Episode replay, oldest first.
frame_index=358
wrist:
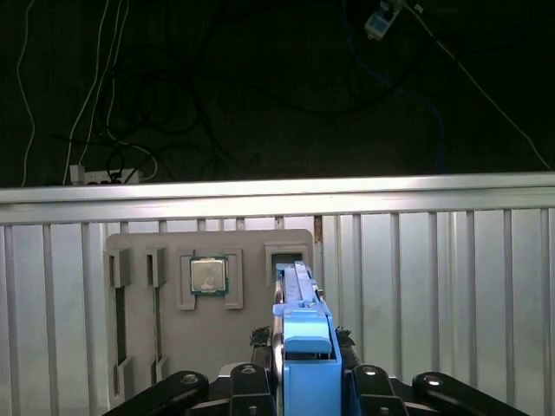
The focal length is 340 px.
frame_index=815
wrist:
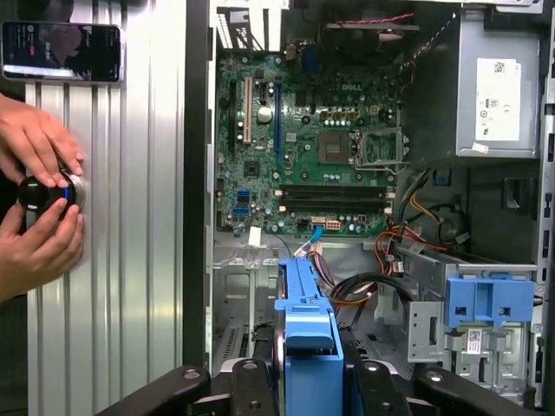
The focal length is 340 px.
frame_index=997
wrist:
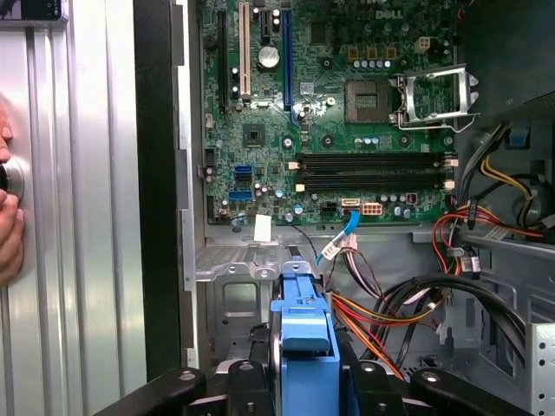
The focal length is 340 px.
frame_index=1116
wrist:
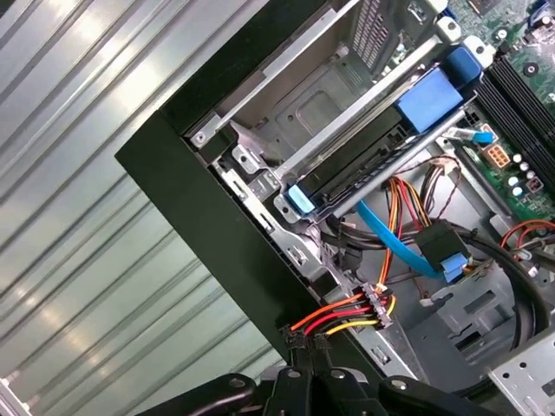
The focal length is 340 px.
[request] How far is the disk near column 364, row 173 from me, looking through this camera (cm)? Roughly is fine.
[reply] approximately 19 centimeters
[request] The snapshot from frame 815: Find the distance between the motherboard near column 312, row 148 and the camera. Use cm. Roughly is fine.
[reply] approximately 47 centimeters
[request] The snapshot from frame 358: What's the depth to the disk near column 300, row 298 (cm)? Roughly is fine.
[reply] approximately 17 centimeters
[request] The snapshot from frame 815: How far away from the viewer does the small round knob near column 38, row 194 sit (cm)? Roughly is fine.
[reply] approximately 43 centimeters
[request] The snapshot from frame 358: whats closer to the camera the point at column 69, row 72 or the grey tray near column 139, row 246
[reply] the grey tray near column 139, row 246
